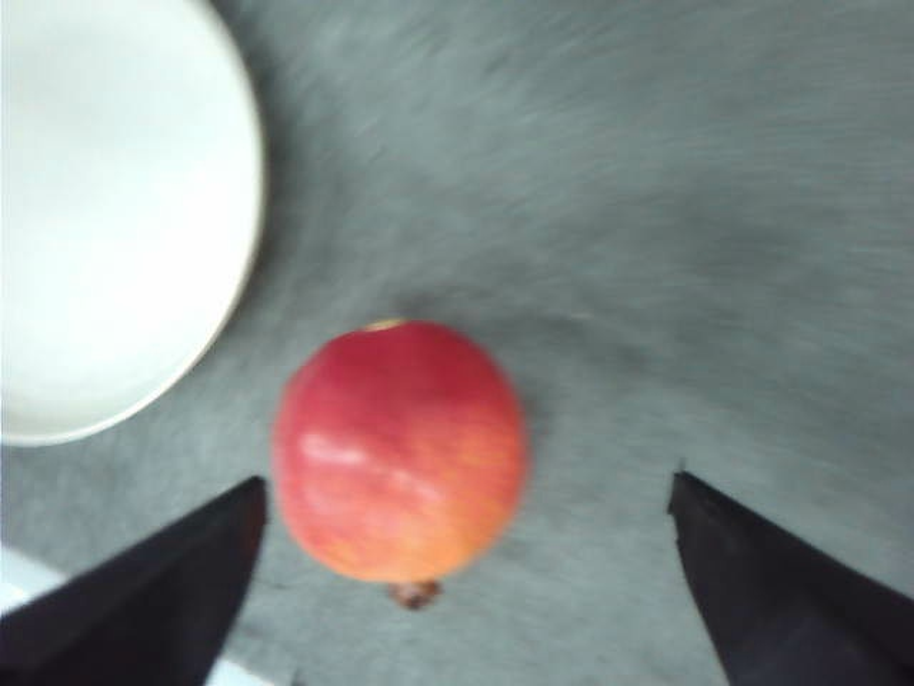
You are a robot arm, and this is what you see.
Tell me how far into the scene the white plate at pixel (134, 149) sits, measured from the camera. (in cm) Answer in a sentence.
It's roughly 27.0 centimetres from the lens.
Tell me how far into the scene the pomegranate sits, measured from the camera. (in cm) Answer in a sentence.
It's roughly 16.7 centimetres from the lens.
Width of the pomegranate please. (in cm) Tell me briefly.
7.5 centimetres, roughly.
